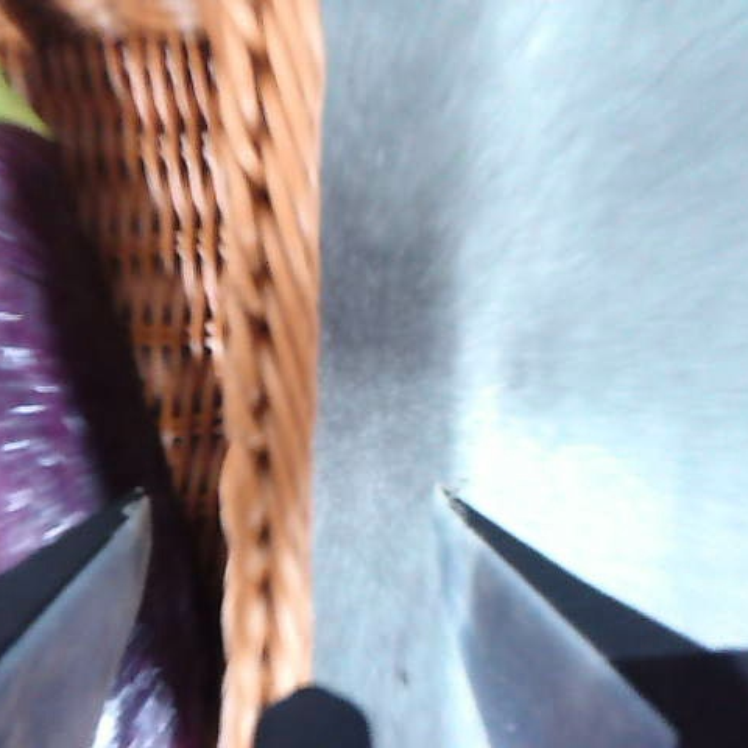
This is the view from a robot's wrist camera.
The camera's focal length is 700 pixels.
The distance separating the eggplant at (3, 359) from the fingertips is 3in.
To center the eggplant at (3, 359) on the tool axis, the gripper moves 2in to the left and 1in up.
